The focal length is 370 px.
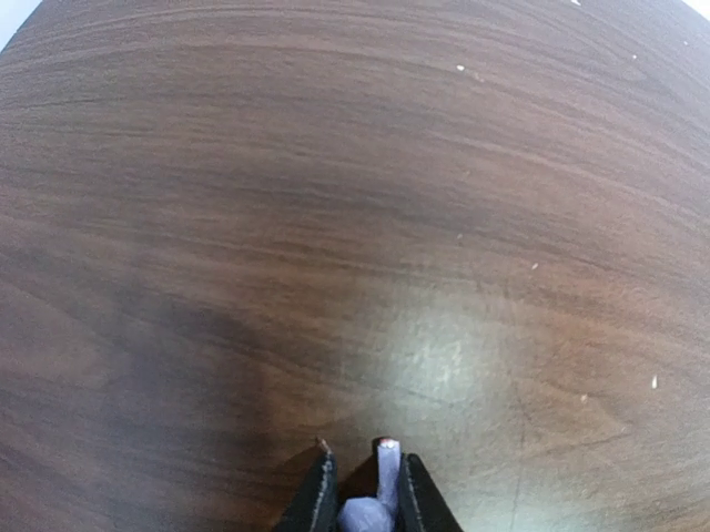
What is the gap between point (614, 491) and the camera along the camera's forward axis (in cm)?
10.1

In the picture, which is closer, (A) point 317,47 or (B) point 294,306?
(B) point 294,306

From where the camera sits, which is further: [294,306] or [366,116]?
[366,116]

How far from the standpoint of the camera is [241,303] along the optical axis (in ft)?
0.350

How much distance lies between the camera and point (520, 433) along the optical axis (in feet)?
0.342

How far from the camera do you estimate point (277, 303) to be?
10.8cm

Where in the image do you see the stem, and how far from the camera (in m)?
(387, 468), 0.095 m

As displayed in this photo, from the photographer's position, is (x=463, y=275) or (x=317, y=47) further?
(x=317, y=47)

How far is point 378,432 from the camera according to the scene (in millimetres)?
101

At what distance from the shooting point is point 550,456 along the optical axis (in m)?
0.103

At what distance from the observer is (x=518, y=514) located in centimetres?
9.7

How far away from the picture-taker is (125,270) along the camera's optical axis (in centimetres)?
10.5

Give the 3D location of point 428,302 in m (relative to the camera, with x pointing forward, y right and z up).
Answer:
(0.113, 0.019, -0.008)

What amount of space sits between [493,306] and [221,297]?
8.4cm

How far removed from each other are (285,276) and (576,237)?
10.5cm

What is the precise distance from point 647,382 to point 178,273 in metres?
0.173

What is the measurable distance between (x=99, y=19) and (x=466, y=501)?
27.9 cm

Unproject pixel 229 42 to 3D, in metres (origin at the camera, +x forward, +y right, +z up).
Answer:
(0.134, -0.059, 0.103)
